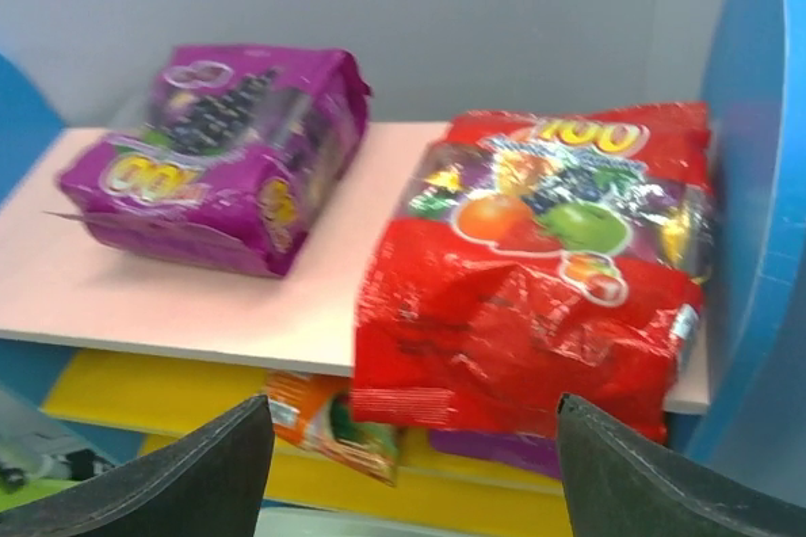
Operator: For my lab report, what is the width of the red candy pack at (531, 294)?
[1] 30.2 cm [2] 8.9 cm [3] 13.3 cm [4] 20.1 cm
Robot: 3
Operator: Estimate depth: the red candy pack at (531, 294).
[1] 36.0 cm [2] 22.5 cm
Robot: 2
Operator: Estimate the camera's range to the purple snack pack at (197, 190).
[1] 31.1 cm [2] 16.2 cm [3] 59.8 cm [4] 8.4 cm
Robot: 1
